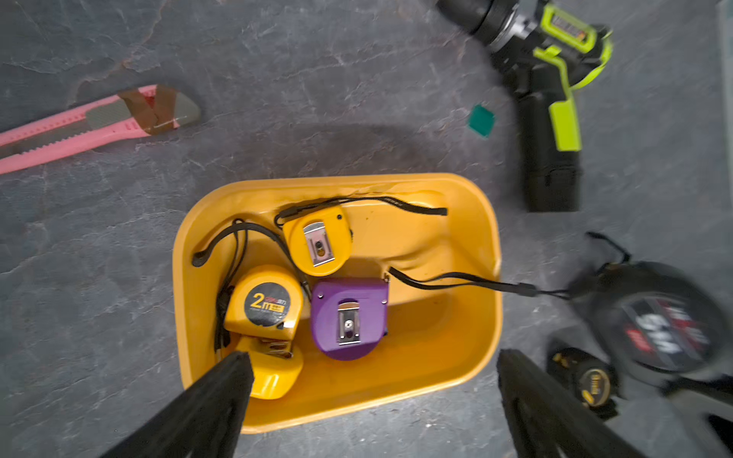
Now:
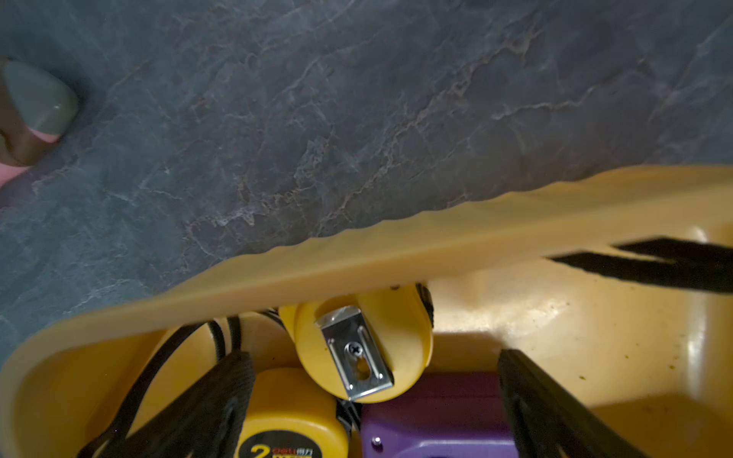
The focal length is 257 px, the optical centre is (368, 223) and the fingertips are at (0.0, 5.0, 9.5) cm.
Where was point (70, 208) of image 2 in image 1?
[157, 162]
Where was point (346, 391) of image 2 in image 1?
[311, 263]
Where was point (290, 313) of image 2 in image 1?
[290, 226]
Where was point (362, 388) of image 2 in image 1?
[320, 260]
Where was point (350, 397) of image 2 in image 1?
[313, 267]
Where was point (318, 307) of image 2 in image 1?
[305, 222]
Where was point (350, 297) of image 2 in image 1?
[320, 220]
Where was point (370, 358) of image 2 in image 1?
[325, 247]
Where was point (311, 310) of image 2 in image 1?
[301, 224]
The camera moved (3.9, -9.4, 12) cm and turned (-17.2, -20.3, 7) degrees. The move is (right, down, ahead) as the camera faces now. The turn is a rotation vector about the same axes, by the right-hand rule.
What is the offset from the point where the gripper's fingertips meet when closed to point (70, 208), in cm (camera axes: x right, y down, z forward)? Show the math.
In image 1: (157, 162)
Lens distortion: small
Without the rotation = (157, 162) rotated by (17.2, 20.3, -7) degrees = (258, 113)
Disparity in x = 258 - 70 = 188 px
Pixels from centre = 258 - 368 = -110 px
Depth = (focal length * move right - pixels from centre * move ahead) / disparity = (257 * 3.9 - (-110) * 12) / 188 = (1002.3 - (-1320)) / 188 = 2322.3 / 188 = 12.4 cm
Right of the camera = (x - centre x) * depth / focal length = (70 - 368) * 12.4 / 257 = -14.4 cm
Down from the camera = (y - centre y) * depth / focal length = (208 - 223) * 12.4 / 257 = -0.7 cm
Offset = (right, down, depth) - fingertips = (-14.4, -0.7, 12.4) - (0.0, 5.0, 9.5) = (-14.4, -5.7, 2.9) cm
Between the fingers? no
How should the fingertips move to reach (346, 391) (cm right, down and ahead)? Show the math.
In image 1: (311, 263)
Lens distortion: small
Without the rotation = (311, 263) rotated by (17.2, 20.3, -7) degrees = (404, 186)
Disparity in y = 186 - 391 = -205 px
Pixels from centre = 186 - 223 = -37 px
Depth = (focal length * move down - pixels from centre * move ahead) / disparity = (257 * (-9.4) - (-37) * 12) / (-205) = (-2415.8 - (-444)) / (-205) = -1971.8 / (-205) = 9.6 cm
Right of the camera ≈ -0.8 cm
Down from the camera ≈ 5.9 cm
Offset = (right, down, depth) - fingertips = (-0.8, 5.9, 9.6) - (0.0, 5.0, 9.5) = (-0.8, 0.9, 0.1) cm
Between the fingers? yes
